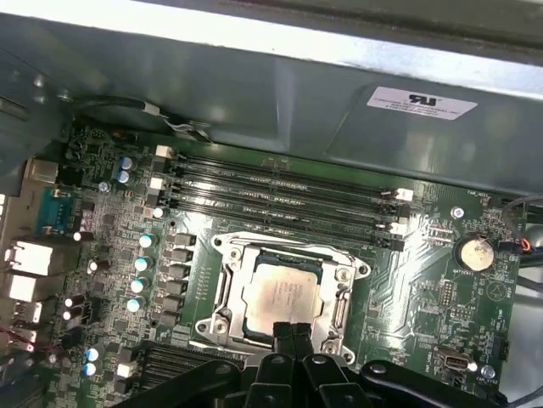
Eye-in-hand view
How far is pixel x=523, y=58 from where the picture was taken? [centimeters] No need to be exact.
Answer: 7 centimeters
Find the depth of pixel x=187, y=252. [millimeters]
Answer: 213 millimeters
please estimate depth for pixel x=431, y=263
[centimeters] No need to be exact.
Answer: 21 centimeters
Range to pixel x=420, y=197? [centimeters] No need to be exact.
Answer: 21 centimeters
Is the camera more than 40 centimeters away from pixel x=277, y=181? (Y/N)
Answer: N
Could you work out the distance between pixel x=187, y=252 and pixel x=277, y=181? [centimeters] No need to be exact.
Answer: 7 centimeters
